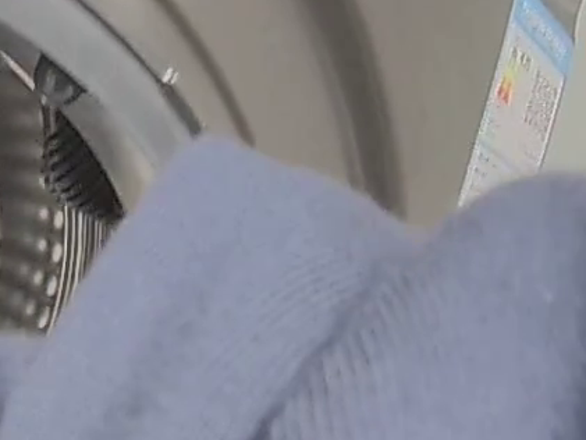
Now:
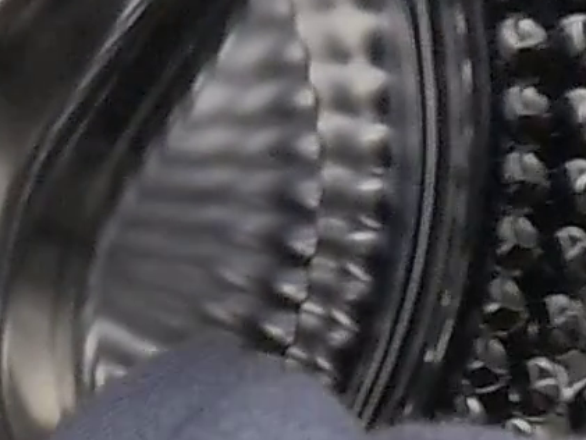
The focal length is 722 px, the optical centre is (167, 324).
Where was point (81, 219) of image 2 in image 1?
out of view
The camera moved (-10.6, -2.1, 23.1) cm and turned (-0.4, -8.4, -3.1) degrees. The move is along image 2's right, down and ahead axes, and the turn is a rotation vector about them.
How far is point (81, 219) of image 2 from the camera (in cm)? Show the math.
In image 1: out of view, so can't triangulate
Depth by eye ≈ 22.4 cm
